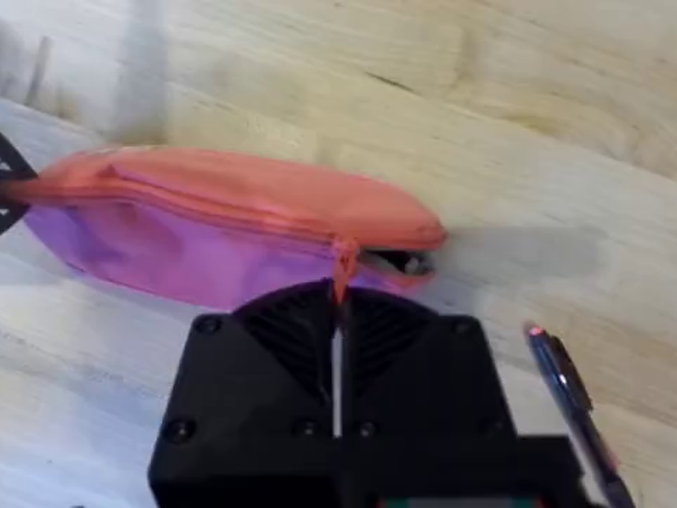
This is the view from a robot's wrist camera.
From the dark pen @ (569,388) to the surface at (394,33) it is 9.3 in.
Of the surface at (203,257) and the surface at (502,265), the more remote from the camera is the surface at (502,265).
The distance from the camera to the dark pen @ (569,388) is 11.9 in.
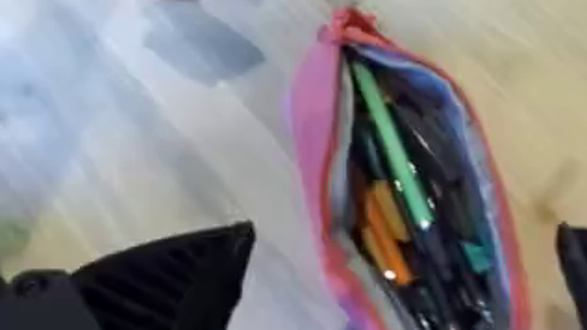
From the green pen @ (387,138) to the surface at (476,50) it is 4.5 in.
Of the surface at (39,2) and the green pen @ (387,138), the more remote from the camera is the surface at (39,2).
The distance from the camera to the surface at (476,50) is 17.8 in.
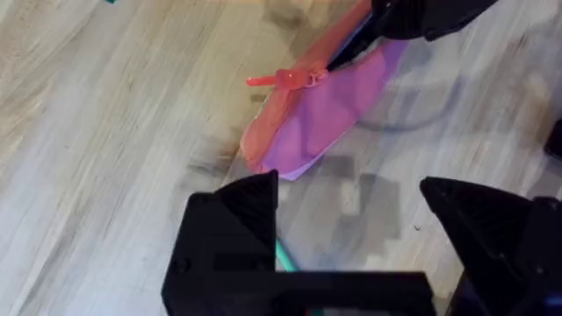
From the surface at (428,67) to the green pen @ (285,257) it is 10.9 in.
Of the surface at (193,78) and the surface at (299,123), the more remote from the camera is the surface at (193,78).
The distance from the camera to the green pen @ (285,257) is 13.7 in.
